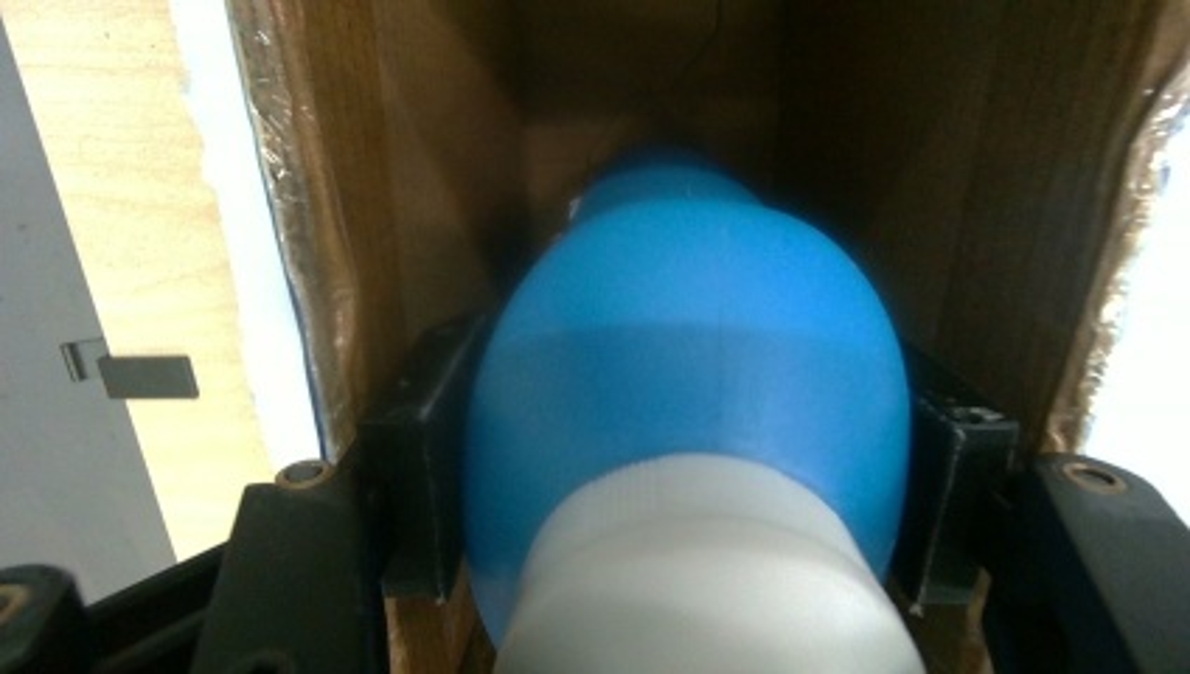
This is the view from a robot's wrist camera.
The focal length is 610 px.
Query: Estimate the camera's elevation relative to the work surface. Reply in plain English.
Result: The camera is 24.2 centimetres above the work surface.
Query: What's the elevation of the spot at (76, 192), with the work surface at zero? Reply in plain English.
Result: Measured up from the work surface, the spot at (76, 192) is at 0.0 centimetres.
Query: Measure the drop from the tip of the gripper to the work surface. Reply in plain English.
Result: The tool tip's height over the work surface is 13.8 centimetres.
